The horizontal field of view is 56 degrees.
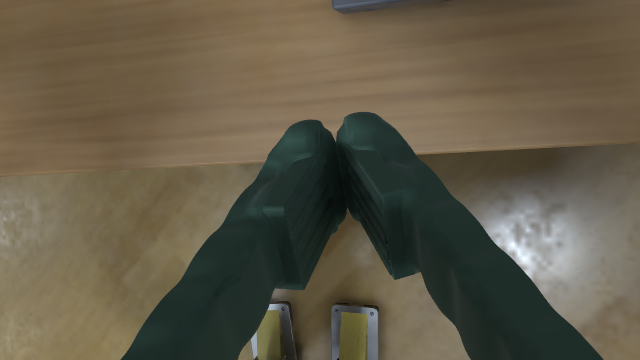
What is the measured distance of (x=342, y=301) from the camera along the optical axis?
1.339 metres

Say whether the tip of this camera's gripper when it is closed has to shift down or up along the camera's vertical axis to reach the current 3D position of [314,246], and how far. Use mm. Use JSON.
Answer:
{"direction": "down", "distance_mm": 22}

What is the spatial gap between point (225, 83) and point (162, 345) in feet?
1.326

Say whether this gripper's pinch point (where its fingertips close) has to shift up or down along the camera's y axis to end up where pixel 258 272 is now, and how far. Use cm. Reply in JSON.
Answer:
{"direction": "down", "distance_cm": 2.6}

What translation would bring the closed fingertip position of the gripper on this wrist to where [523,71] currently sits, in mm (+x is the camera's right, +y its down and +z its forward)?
(137, -72, 245)

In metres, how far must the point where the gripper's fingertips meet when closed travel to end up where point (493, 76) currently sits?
0.286

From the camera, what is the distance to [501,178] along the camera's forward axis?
1.204 metres

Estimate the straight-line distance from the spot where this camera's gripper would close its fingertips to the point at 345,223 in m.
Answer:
1.145

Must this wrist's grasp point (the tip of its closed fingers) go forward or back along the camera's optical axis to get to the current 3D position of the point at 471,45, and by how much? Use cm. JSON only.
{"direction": "forward", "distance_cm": 25.3}

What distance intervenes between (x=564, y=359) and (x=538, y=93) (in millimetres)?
363

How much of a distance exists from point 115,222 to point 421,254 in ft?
4.837

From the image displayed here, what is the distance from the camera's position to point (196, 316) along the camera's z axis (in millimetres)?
112

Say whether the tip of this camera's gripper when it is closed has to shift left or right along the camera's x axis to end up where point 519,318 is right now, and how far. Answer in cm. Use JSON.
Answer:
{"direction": "right", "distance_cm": 2.6}

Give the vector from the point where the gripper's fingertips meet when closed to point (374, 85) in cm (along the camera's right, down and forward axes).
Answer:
(3.5, -6.7, 27.8)

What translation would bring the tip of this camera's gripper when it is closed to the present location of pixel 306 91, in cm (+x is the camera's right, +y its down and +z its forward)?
(-1.7, -6.5, 29.5)

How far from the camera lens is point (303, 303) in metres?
1.368

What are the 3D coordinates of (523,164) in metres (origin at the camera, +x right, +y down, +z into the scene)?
(0.405, -0.031, 1.188)

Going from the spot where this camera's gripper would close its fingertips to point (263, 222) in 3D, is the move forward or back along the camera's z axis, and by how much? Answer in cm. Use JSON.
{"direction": "back", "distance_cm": 3.8}

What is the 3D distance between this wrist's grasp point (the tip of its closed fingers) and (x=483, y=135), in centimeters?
28.3

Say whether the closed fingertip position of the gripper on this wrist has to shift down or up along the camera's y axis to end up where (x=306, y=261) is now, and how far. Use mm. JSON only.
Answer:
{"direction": "down", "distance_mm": 25}
